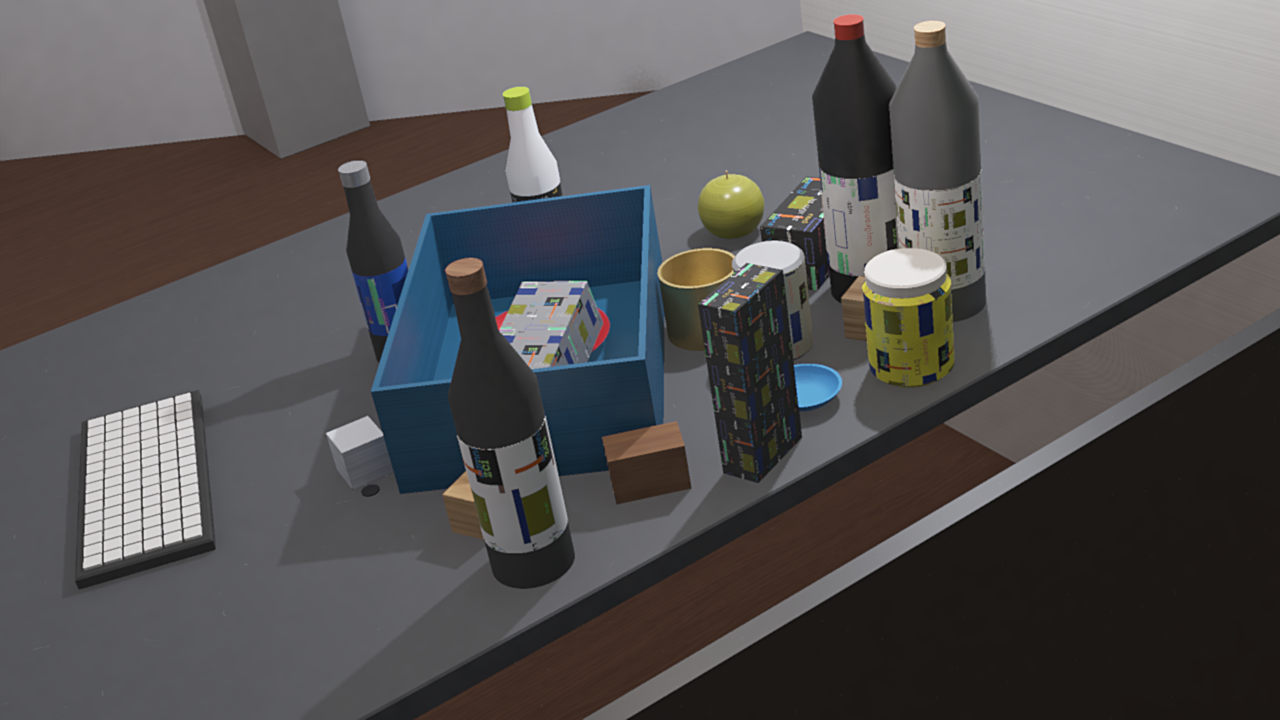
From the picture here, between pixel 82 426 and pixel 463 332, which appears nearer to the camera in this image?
pixel 463 332

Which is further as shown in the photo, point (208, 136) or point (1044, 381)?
point (208, 136)

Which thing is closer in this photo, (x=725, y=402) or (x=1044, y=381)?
(x=725, y=402)

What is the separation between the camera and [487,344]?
124.8 centimetres

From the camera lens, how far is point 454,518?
1424 millimetres

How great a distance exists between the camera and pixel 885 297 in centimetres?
148.4

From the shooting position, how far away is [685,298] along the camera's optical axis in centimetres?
161.9

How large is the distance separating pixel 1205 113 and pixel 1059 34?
23.6 cm

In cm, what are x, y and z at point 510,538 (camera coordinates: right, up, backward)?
(-11.1, -15.3, -132.1)

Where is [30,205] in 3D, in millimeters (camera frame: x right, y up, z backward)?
(-1589, 403, -4012)

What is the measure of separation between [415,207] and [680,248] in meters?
0.422

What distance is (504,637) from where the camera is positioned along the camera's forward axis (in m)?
1.298

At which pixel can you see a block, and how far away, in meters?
(647,462), 1.417 meters

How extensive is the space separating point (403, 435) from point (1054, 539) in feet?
2.000

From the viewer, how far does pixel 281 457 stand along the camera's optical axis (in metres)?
1.593

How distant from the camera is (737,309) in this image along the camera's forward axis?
52.68 inches

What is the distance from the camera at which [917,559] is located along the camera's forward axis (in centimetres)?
114.0

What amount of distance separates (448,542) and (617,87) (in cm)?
277.5
